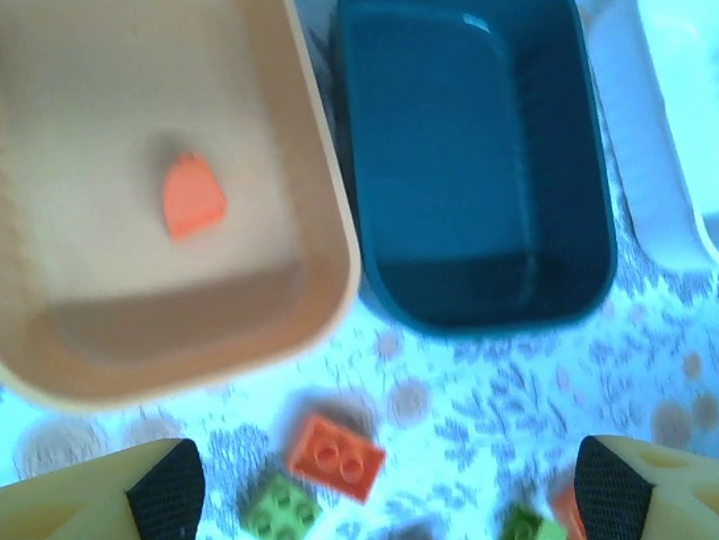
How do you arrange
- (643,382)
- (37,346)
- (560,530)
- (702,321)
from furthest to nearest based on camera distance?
(702,321)
(643,382)
(560,530)
(37,346)

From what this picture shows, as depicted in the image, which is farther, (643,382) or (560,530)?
(643,382)

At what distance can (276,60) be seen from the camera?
282 mm

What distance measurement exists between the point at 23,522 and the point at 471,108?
1.154 feet

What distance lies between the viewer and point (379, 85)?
34.3cm

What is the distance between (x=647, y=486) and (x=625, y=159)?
378mm

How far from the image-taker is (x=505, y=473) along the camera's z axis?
33.3 centimetres

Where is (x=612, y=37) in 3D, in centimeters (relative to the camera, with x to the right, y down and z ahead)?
(19.1, -17.5, 37.7)

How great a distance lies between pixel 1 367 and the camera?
20.2 centimetres

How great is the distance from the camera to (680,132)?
43.0 centimetres

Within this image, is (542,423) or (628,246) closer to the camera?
(542,423)

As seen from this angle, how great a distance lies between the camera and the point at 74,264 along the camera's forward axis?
0.270 m

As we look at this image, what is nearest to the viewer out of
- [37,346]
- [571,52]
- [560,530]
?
[37,346]

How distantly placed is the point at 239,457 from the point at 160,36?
9.59 inches

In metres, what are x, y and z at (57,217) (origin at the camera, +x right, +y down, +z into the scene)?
(-0.156, -0.027, 0.271)

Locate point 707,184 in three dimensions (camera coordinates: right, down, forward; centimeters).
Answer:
(30.4, -7.5, 43.3)

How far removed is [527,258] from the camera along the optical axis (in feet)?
1.173

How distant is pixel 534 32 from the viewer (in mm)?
349

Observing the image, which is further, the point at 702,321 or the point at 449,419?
the point at 702,321

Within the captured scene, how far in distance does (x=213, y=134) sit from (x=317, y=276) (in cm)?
10.4

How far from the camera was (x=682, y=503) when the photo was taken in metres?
0.063

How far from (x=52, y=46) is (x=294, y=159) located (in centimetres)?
14.3

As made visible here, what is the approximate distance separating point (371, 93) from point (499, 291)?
0.518 ft
